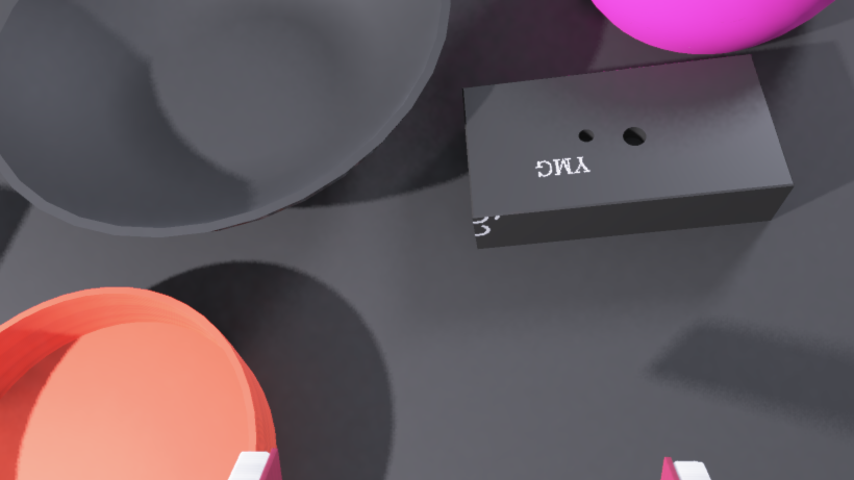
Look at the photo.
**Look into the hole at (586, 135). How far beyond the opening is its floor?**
5 mm

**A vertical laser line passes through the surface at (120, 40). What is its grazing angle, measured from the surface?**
54 degrees

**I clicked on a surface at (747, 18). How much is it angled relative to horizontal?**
80 degrees

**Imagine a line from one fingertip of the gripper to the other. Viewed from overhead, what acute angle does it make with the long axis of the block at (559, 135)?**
4 degrees

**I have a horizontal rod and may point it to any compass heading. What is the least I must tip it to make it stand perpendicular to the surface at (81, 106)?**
54 degrees

